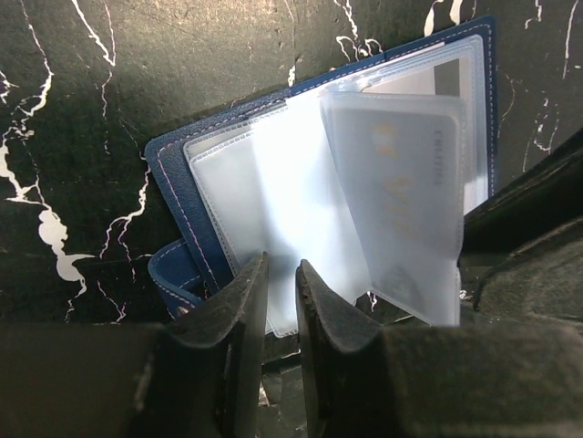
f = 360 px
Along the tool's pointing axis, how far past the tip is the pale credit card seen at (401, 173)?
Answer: 8 millimeters
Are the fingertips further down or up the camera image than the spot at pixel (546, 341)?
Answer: up
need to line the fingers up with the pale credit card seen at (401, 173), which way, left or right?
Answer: right
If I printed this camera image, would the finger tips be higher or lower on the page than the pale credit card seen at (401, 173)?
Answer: lower
